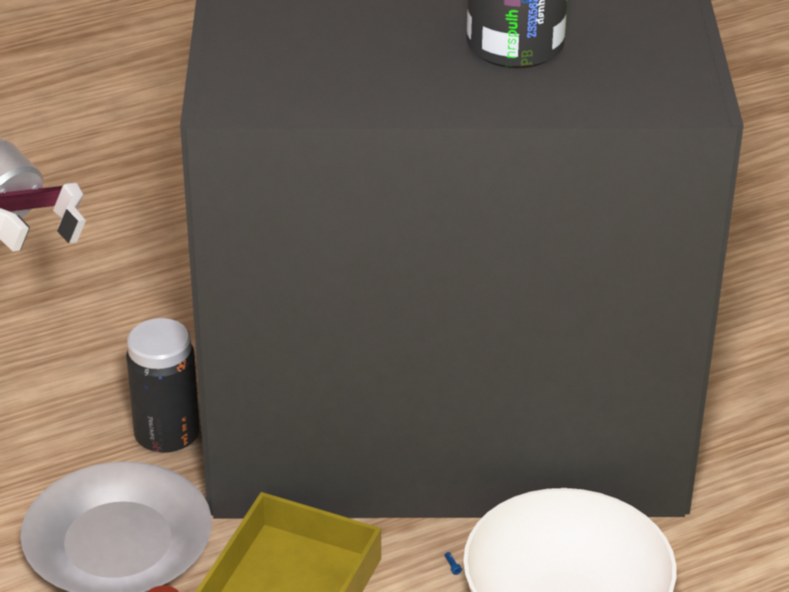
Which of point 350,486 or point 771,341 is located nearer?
point 350,486

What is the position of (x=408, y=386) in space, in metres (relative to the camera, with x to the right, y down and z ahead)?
(0.012, 0.075, 1.670)

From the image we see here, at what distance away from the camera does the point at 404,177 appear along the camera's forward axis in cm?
153.8

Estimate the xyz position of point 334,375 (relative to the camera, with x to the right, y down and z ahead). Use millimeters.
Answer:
(-49, 66, 1662)

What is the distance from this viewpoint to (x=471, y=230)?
5.151ft

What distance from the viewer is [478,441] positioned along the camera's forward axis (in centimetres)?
170.9

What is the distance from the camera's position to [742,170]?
218.1 cm

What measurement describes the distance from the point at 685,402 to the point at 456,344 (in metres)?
0.203

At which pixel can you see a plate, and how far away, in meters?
(115, 528), 1.747 meters

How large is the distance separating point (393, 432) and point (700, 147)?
37.0cm

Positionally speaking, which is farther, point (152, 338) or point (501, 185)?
point (152, 338)

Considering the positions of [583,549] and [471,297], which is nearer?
[471,297]

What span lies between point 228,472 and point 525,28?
468 mm

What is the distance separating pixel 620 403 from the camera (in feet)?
5.526

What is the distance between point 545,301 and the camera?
5.298 ft

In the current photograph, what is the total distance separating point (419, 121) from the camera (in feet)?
4.978

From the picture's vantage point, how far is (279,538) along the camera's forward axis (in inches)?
68.53

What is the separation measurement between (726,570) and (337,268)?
0.434 meters

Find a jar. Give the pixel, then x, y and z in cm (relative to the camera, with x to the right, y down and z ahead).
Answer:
(162, 385), at (-20.3, 7.9, 177.0)
